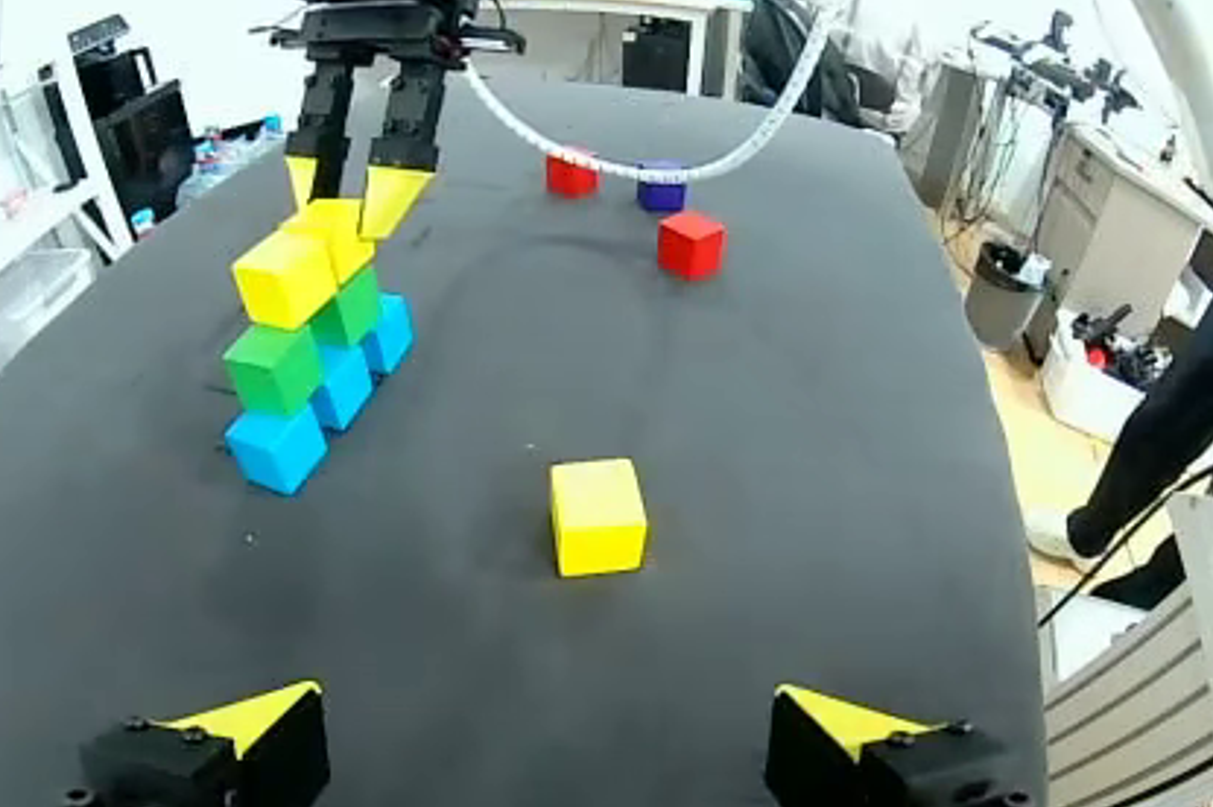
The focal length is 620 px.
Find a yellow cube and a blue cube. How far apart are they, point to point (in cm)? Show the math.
Yellow cube: at (597, 513), depth ≈ 21.1 cm
Blue cube: at (273, 448), depth ≈ 23.8 cm
Difference across the image ≈ 13.3 cm
Depth difference = 23.8 - 21.1 = 2.7 cm
Distance = sqrt(difference across the image^2 + depth difference^2) = sqrt(13.3^2 + 2.7^2) = 13.6 cm
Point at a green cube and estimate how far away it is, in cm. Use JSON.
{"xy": [273, 366], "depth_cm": 22.7}
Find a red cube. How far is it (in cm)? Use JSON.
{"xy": [688, 235], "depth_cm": 34.2}
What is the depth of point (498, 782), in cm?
17.8
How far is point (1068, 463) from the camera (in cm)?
121.0
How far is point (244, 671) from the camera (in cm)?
20.2
